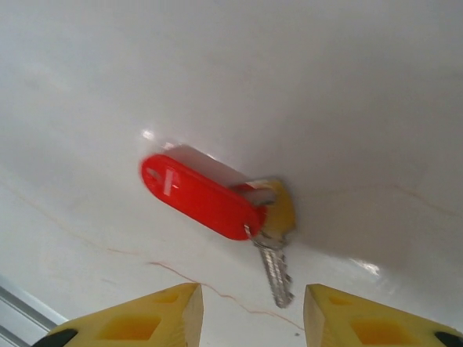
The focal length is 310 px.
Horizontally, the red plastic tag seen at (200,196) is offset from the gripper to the left.
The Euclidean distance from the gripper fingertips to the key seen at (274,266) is 0.024 metres.
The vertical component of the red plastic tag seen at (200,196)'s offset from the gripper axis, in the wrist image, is 0.021 metres up.
